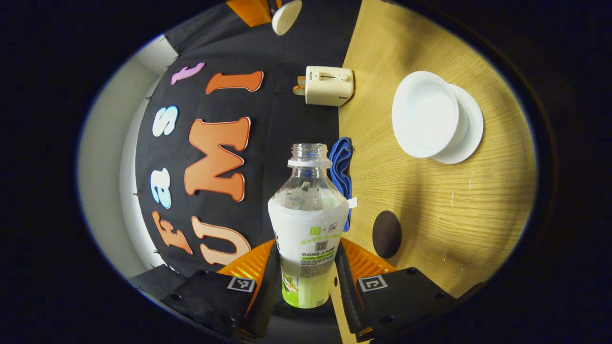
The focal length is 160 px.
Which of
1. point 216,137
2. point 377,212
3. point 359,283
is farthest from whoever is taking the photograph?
point 216,137

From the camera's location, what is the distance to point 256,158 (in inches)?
22.07

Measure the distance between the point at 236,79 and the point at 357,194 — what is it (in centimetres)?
78.8

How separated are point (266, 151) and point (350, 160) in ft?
1.05

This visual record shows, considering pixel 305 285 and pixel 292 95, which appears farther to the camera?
pixel 292 95

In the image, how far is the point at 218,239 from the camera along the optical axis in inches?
21.17

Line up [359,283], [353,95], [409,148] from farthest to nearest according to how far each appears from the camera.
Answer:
1. [353,95]
2. [409,148]
3. [359,283]

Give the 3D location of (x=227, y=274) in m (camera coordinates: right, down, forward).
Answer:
(-0.052, 0.076, 0.071)

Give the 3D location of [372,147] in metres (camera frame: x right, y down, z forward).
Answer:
(0.141, -0.065, 0.296)

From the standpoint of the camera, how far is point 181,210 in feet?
1.81

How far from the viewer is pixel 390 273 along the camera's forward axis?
0.211ft

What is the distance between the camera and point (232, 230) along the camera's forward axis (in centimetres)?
53.3

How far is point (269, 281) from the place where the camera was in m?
0.07

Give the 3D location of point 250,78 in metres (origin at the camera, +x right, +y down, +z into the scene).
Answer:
(-0.272, -0.537, 0.570)

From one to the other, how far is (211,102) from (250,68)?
11.43 inches

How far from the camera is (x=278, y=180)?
56.4 cm

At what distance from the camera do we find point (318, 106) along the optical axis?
0.61 metres

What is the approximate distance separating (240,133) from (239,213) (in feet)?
1.18

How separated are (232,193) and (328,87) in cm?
53.8

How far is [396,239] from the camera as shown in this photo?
0.575ft

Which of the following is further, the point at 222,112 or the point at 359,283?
the point at 222,112

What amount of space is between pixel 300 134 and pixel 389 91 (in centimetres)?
41.5

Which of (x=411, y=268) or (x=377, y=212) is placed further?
(x=377, y=212)
